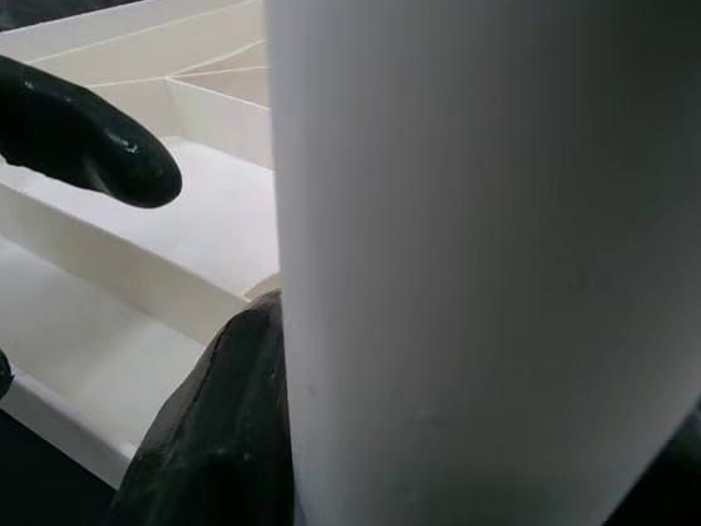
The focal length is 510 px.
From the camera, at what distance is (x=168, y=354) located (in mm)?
183

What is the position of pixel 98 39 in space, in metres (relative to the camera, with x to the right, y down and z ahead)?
(-0.147, -0.131, 0.296)

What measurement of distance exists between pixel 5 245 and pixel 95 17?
17.0cm

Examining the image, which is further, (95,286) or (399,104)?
(95,286)

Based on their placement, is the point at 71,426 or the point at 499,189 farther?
the point at 71,426

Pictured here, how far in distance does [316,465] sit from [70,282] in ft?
0.56

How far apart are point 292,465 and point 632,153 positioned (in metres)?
0.05

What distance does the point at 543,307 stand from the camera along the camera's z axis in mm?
50

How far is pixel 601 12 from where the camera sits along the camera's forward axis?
39 millimetres

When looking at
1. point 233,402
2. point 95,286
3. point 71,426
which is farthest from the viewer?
point 95,286

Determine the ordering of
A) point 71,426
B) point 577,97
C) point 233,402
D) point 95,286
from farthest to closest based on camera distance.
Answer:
point 95,286 → point 71,426 → point 233,402 → point 577,97

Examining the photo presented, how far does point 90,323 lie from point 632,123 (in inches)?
7.66

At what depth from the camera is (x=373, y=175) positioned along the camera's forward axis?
1.99 inches

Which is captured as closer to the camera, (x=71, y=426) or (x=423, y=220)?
(x=423, y=220)

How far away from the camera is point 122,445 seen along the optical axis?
0.384 ft

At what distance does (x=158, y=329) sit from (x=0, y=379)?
71mm

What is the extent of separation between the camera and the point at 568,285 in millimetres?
48

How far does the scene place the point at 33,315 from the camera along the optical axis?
0.18 metres

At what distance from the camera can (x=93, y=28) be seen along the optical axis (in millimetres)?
300

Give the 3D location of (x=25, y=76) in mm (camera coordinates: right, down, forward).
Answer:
(-85, -49, 133)

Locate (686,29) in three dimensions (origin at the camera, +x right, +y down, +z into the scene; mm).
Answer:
(26, -18, 38)

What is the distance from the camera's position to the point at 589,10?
0.04 metres
